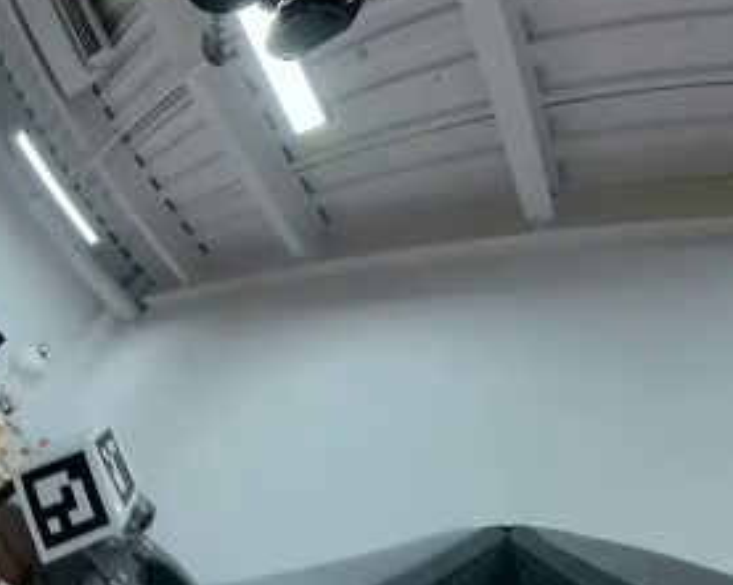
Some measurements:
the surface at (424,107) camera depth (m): 1.9
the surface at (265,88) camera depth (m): 2.3
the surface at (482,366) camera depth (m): 1.5
